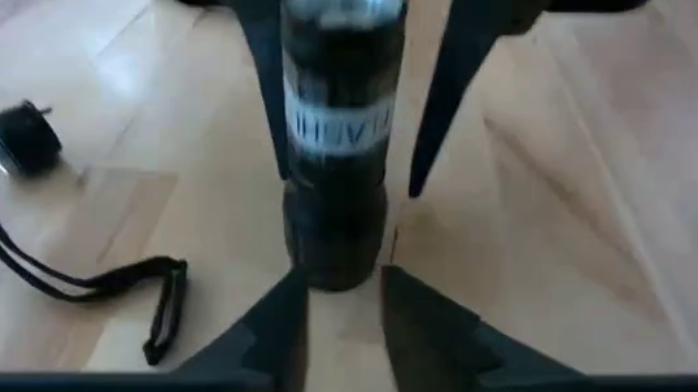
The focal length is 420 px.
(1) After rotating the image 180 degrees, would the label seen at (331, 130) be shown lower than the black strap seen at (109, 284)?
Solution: yes
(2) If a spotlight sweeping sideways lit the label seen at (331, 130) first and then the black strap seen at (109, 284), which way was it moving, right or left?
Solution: left
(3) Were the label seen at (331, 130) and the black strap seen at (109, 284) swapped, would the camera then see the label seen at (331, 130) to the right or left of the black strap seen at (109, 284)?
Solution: left
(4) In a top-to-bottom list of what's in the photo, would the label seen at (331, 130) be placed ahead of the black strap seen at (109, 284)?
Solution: yes
